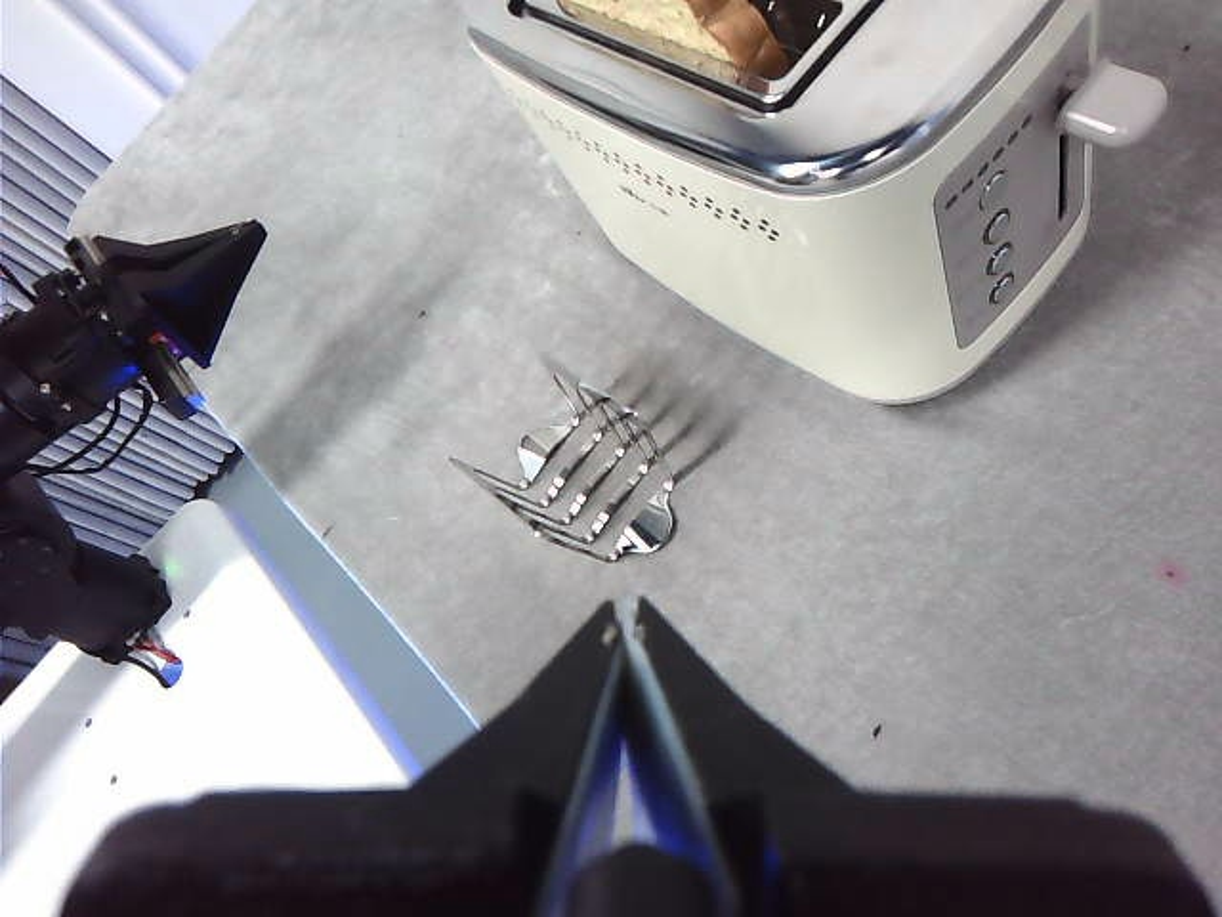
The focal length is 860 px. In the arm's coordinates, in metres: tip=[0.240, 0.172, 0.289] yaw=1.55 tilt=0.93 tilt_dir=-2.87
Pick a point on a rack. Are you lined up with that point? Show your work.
Rack: pixel (583, 480)
Going straight down, the gripper lands at: (862, 842)
Gap right in the picture ~ -0.128 m
Gap up in the picture ~ 0.184 m
Picture right, in the arm's axes = (cos(yaw), sin(yaw)) = (cos(1.55), sin(1.55)) = (0.021, 1.000)
Picture up, in the arm's axes = (-sin(yaw), cos(yaw)) = (-1.000, 0.021)
Move = gap right * picture right + gap up * picture up = -0.128 * (0.021, 1.000) + 0.184 * (-1.000, 0.021) = (-0.187, -0.124) m
Goal = tip + move = (0.240, 0.172) + (-0.187, -0.124) = (0.053, 0.048) m
Distance to move = sqrt((-0.187)**2 + (-0.124)**2) = 0.224 m
Lined up (within 0.02 m)? 0.224 >= 0.02, so no
